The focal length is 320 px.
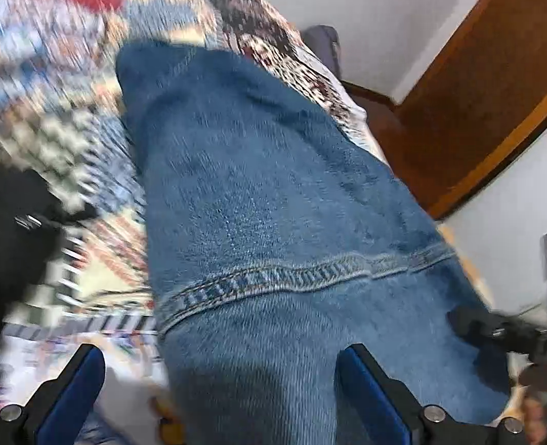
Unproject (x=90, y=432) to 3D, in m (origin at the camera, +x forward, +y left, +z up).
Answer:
(0.105, 0.084, -0.099)

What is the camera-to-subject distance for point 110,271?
6.34 inches

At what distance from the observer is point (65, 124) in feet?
0.697

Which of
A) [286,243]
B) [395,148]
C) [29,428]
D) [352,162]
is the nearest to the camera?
[29,428]

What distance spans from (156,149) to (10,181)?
0.347 feet

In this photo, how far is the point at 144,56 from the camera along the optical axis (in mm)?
185

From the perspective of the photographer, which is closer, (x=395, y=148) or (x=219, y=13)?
(x=219, y=13)

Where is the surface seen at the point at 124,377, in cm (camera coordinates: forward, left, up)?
(12.9, 7.2, -7.6)

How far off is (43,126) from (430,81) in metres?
2.194

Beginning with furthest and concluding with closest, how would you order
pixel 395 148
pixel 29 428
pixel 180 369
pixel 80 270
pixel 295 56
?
pixel 395 148 > pixel 295 56 > pixel 80 270 > pixel 180 369 > pixel 29 428

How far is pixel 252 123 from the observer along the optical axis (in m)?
0.174

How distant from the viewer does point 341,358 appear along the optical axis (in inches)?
4.17

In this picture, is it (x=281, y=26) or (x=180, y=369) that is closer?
(x=180, y=369)

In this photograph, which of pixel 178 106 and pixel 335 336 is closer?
pixel 335 336

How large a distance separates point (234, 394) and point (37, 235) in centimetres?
13.5

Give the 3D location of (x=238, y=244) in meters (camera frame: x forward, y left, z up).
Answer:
(0.128, 0.014, -0.009)

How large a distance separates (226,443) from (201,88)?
7.11 inches

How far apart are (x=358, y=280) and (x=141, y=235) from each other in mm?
127

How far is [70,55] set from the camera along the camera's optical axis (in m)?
0.302

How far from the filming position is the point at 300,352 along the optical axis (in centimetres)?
10.6

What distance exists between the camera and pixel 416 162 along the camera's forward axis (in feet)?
5.885

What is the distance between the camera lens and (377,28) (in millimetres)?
1506

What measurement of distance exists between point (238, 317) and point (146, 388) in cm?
7.1
